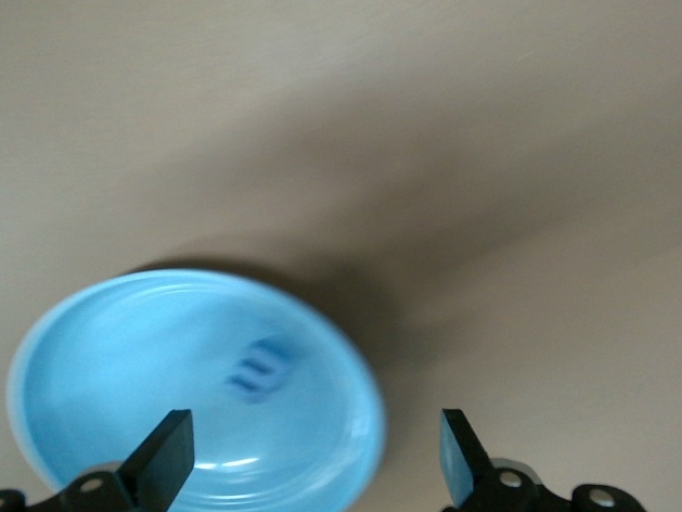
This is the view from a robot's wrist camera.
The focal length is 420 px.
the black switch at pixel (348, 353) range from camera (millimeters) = not in view
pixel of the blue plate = (92, 375)
